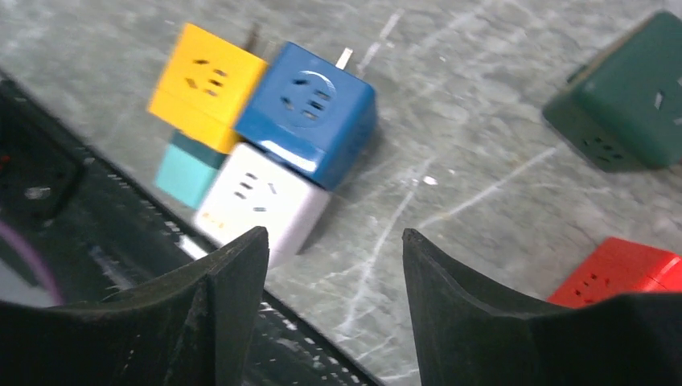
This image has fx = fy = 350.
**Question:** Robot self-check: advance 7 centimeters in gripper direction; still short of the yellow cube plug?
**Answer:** yes

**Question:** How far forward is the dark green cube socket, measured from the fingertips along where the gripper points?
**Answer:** around 5.4 centimeters

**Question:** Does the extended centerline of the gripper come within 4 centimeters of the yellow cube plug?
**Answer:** no

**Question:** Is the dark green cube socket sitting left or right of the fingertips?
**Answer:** right

